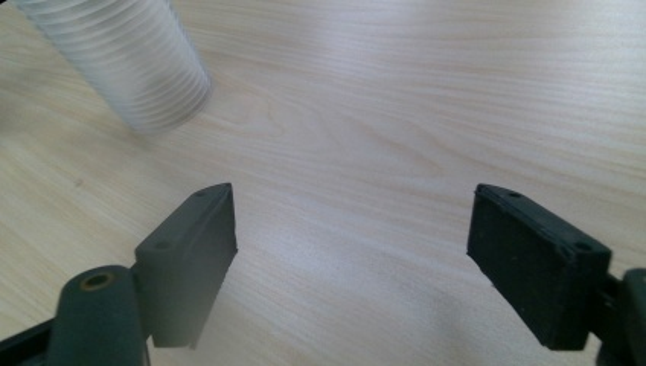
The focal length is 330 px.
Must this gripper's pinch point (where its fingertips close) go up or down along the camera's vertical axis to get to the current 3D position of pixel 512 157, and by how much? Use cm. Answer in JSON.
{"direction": "up", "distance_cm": 1.9}

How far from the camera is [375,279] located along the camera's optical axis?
0.144m

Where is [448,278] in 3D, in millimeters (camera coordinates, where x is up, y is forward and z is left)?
(-40, 139, -53)

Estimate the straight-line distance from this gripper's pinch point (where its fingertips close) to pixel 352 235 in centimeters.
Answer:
4.9

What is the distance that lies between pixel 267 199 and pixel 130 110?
0.389 feet

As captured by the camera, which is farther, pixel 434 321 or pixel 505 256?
pixel 434 321

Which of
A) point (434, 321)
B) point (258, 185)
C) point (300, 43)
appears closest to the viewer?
point (434, 321)

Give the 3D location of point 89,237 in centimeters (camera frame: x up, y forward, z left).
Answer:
(-3.1, 18.7, 13.3)

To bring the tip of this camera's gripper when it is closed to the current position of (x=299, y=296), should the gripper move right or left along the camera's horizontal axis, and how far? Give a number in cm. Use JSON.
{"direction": "left", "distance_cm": 1.9}

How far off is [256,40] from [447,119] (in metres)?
0.170

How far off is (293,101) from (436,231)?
0.409 feet

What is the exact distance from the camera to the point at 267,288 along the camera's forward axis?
151mm

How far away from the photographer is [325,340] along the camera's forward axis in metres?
0.134

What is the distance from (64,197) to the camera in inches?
8.26

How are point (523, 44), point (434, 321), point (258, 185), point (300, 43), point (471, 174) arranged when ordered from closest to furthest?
point (434, 321), point (471, 174), point (258, 185), point (523, 44), point (300, 43)

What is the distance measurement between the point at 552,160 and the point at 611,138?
3.2 centimetres

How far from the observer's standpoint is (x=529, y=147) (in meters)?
0.167

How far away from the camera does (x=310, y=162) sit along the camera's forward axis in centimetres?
18.8

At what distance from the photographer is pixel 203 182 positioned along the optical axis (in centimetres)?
19.5

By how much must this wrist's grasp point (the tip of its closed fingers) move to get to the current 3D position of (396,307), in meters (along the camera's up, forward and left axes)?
(-0.045, 0.024, -0.022)

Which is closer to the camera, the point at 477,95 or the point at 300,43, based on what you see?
the point at 477,95

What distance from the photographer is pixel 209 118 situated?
22.6cm

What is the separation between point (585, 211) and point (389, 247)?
0.087m

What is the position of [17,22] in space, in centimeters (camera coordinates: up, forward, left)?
(19.0, 39.1, 36.1)

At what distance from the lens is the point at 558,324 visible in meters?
0.066

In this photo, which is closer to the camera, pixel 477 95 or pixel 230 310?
pixel 230 310
